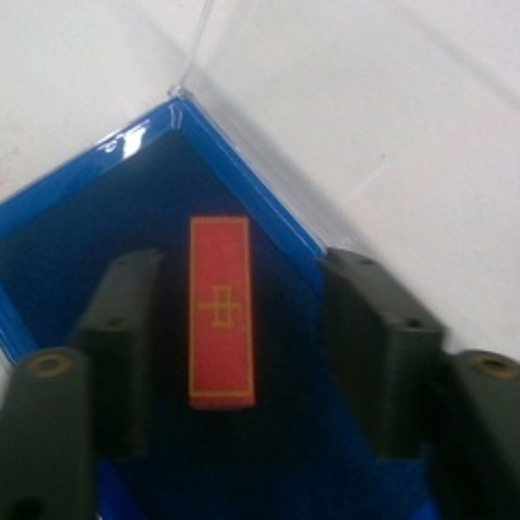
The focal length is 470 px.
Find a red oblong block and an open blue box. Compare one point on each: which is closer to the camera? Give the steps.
Red oblong block: at (222, 310), depth ≈ 8.8 cm
Open blue box: at (66, 204), depth ≈ 13.2 cm
Depths: 8.8 < 13.2
Closer to the camera: red oblong block
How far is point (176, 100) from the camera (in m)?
0.14
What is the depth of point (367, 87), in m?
0.16
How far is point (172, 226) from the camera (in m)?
0.13
